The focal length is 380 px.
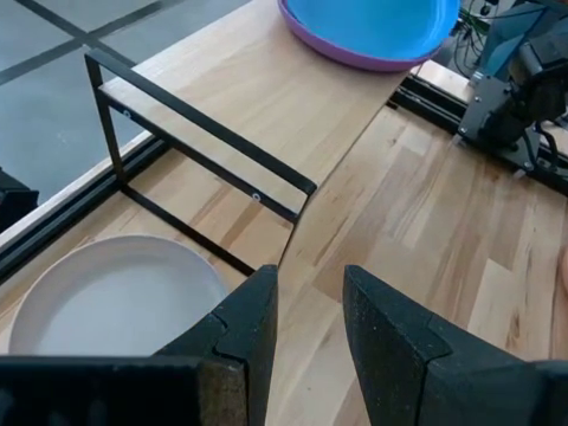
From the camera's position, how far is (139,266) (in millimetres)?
384

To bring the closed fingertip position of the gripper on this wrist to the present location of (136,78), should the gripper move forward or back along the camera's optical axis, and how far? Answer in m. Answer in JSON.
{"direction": "forward", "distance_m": 0.173}

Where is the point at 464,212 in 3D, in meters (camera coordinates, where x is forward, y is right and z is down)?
(0.529, 0.249, -0.001)

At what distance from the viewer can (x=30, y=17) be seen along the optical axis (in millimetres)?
1964

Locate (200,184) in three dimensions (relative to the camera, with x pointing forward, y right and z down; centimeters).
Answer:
(46.2, -10.1, -3.5)

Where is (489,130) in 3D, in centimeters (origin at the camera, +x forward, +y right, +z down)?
(59.4, 31.8, -12.7)

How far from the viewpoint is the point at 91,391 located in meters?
0.03

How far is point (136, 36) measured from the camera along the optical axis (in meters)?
2.05

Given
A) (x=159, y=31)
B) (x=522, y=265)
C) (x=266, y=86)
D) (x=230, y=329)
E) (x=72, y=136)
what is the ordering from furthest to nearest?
(x=159, y=31) > (x=72, y=136) > (x=522, y=265) > (x=266, y=86) > (x=230, y=329)

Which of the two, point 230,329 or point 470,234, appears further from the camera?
point 470,234

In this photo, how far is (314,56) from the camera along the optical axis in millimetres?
403

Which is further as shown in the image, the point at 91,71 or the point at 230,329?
the point at 91,71

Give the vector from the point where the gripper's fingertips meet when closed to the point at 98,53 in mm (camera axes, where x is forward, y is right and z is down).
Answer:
(180, -150, -141)

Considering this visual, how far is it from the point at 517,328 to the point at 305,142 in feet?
1.10

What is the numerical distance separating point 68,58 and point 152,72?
6.133 ft

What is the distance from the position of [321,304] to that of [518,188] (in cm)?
39.0

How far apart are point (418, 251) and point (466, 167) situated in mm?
199

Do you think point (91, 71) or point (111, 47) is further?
point (111, 47)

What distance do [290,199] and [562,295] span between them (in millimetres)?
412

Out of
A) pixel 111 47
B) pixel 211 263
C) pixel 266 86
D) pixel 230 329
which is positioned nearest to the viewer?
pixel 230 329

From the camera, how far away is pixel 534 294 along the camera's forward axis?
0.47m

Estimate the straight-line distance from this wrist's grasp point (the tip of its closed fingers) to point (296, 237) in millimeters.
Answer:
338

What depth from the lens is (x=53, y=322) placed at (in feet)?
1.10

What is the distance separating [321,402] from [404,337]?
1.051 feet

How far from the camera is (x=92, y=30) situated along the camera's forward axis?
200.6 centimetres

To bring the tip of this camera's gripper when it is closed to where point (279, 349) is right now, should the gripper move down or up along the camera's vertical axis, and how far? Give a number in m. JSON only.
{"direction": "down", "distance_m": 0.112}

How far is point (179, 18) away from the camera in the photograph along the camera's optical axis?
2.24 metres
